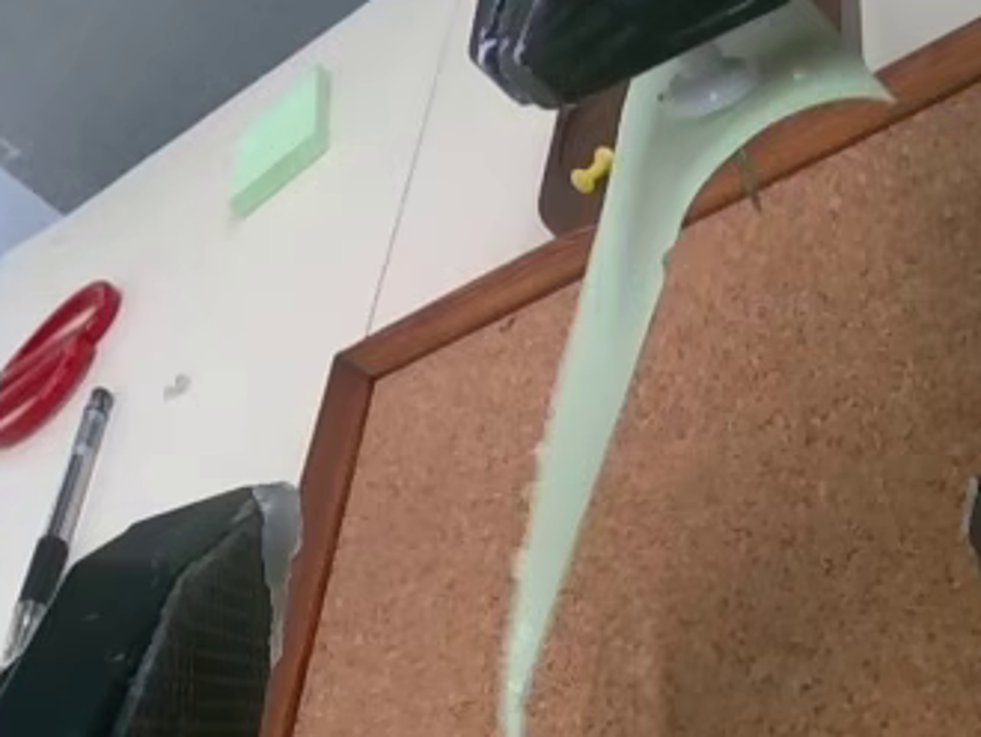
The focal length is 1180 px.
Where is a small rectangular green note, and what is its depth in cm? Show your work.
Position in the image: (283, 141)
Edges: (229, 197), (328, 98)
Apparent span = √((328 − 229)² + (197 − 98)²) = 140 px
Real span ≈ 6.1 cm
Distance = focal length × real span ÷ apparent span = 1180 × 6.1 ÷ 140 = 51.4 cm
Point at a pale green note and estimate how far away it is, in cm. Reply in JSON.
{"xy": [646, 191], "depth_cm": 9.6}
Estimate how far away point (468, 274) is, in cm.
34.1
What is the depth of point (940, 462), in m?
0.180
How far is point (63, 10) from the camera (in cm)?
68.8
